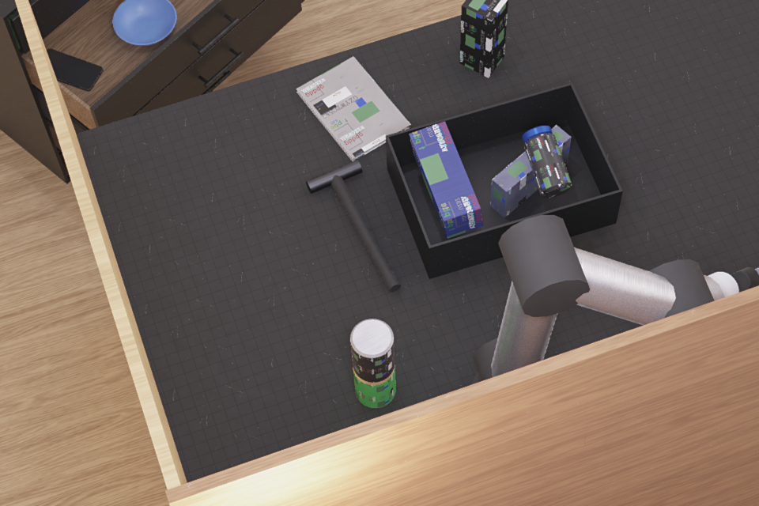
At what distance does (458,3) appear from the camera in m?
4.193

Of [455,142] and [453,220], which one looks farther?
[455,142]

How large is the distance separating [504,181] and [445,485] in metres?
0.704

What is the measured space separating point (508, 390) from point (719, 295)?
0.467 metres

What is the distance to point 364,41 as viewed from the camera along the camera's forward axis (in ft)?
13.584

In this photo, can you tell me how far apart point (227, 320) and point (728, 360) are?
96.6cm

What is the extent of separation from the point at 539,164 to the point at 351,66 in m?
0.503

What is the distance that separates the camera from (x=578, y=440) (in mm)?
2521

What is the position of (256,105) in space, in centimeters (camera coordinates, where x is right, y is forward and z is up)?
(-24.9, 317.7, 29.9)

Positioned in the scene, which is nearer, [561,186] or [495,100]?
[561,186]

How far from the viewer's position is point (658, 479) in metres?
2.851

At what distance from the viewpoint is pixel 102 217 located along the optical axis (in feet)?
9.938

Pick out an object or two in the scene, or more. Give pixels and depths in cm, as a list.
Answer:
- book (353, 108): 315.3 cm
- can (372, 350): 266.0 cm

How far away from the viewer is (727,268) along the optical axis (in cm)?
296.6

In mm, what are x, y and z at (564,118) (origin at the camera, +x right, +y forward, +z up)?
(369, 3132, 269)

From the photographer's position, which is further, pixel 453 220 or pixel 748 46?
pixel 748 46

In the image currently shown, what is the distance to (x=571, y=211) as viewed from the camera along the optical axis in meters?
2.920

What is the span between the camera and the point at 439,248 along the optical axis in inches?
113.42
